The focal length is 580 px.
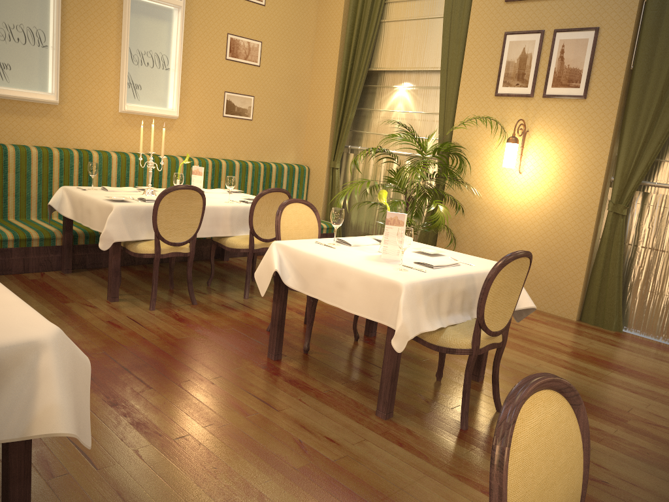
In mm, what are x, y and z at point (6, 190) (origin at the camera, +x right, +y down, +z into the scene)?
(-2973, -547, 5246)

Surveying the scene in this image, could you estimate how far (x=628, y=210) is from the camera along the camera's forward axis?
520 cm

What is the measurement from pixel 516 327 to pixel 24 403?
4.15 m

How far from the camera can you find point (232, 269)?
5.87 m

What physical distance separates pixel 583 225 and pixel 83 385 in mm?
4691

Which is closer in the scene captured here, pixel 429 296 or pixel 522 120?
pixel 429 296

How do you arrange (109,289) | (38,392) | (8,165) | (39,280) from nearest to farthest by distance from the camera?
(38,392), (109,289), (39,280), (8,165)

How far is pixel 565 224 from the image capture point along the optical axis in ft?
17.8

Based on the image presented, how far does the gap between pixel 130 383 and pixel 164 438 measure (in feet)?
2.00

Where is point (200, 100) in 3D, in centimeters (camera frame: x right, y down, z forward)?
(-154, -172, 663)

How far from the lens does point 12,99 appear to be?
17.3ft

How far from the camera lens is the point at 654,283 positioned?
508 cm

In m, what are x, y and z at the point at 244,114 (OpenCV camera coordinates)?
(-1.11, -1.67, 7.09)

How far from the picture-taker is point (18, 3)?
17.2ft

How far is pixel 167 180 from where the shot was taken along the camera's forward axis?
6.35 metres

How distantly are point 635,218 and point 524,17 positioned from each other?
218 centimetres

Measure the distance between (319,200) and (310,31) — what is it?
2197 mm

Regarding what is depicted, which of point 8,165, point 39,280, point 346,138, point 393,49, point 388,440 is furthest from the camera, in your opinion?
point 346,138

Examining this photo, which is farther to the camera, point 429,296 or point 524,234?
point 524,234

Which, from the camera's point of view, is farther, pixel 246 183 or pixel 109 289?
pixel 246 183

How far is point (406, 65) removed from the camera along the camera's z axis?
6.77 m

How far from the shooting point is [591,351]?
453 cm

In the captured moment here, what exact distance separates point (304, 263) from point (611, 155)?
3.35 metres
